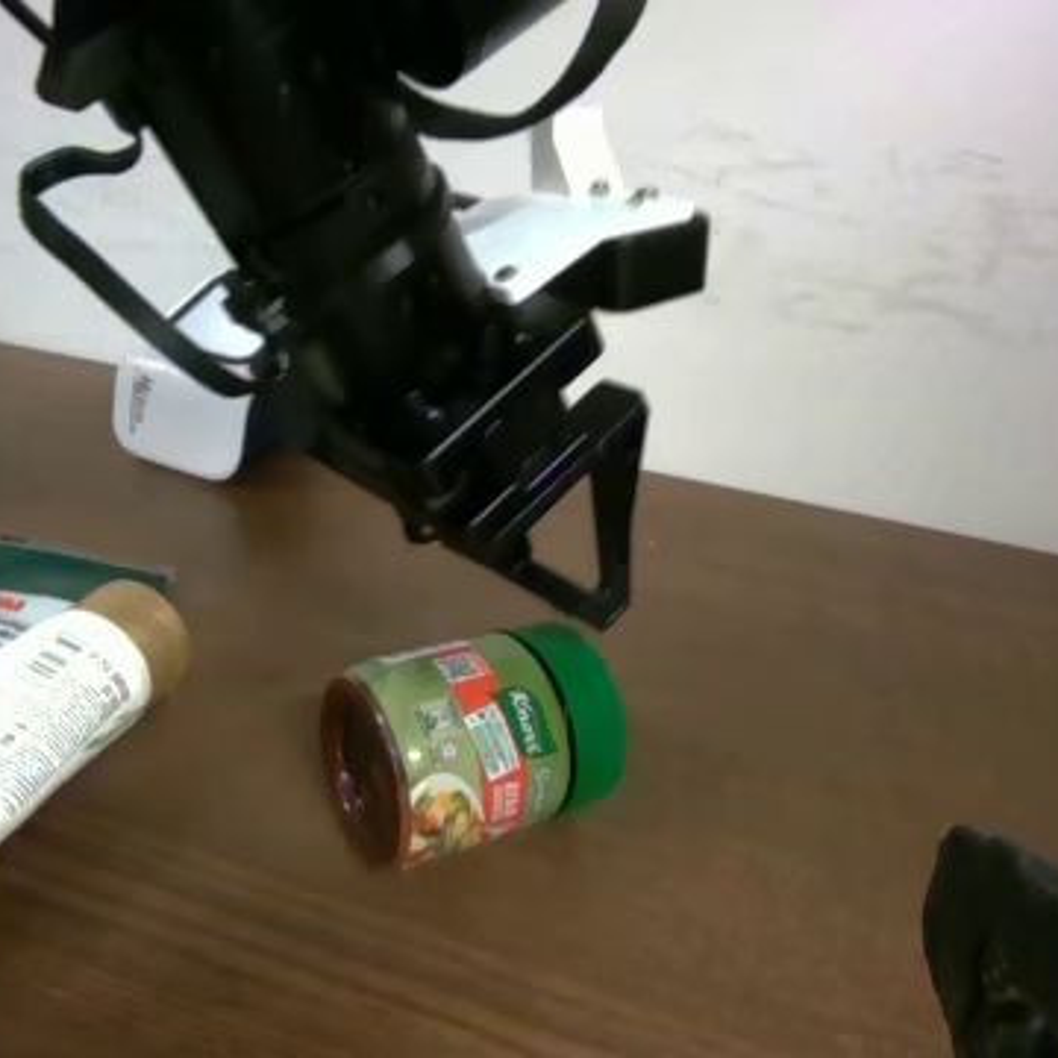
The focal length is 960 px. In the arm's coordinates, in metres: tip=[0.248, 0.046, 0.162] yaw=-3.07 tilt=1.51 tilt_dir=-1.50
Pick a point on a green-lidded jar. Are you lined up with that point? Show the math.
Green-lidded jar: pixel (474, 730)
Where the gripper would land if it went straight down: below the image
Offset right in the image ≈ 0.023 m
Offset up in the image ≈ 0.163 m
Image right, in the arm's axes = (cos(yaw), sin(yaw)) = (cos(-3.07), sin(-3.07)) = (-0.997, -0.072)
Image up, in the arm's axes = (-sin(yaw), cos(yaw)) = (0.072, -0.997)
Move = offset right · image right + offset up · image up = 0.023 · (-0.997, -0.072) + 0.163 · (0.072, -0.997) = (-0.011, -0.164) m
Goal = tip + move = (0.248, 0.046) + (-0.011, -0.164) = (0.237, -0.118) m
Distance to move = √((-0.011)² + (-0.164)²) = 0.164 m
Lined up (within 0.02 m)? 0.164 ≥ 0.02, so no
